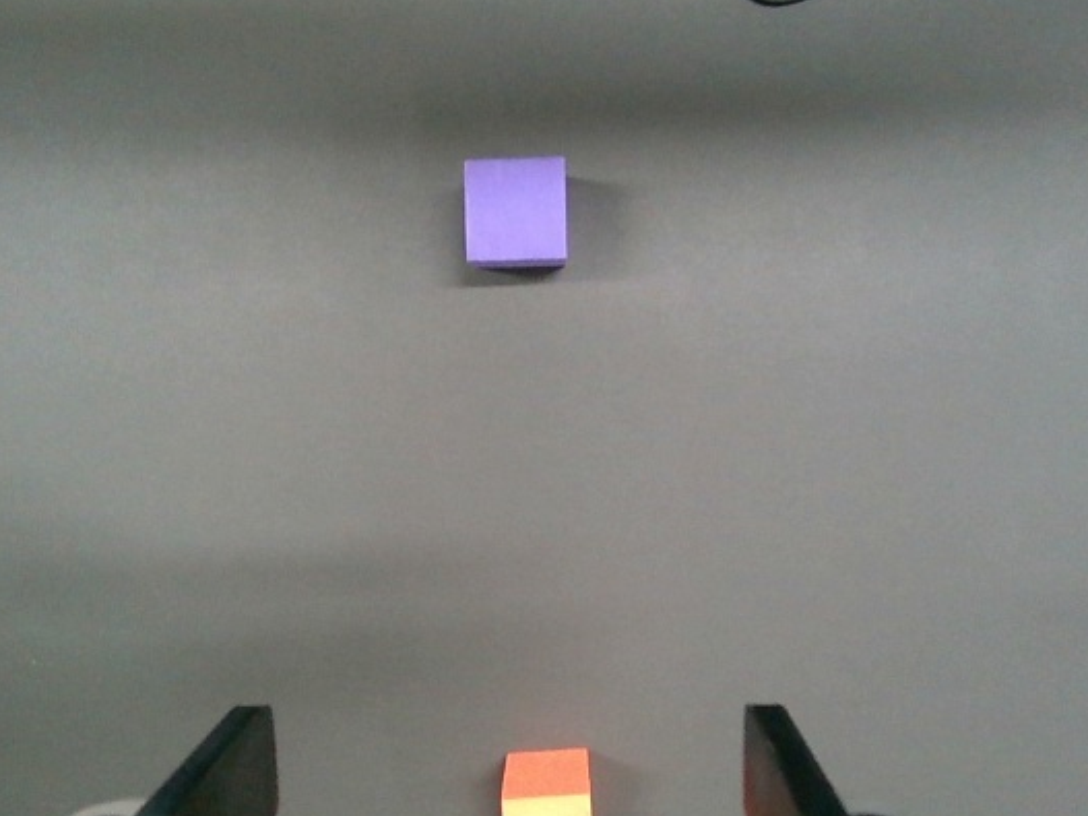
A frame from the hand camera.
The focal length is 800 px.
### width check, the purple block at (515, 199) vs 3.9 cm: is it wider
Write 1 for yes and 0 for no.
1

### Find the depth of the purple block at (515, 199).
~48.8 cm.

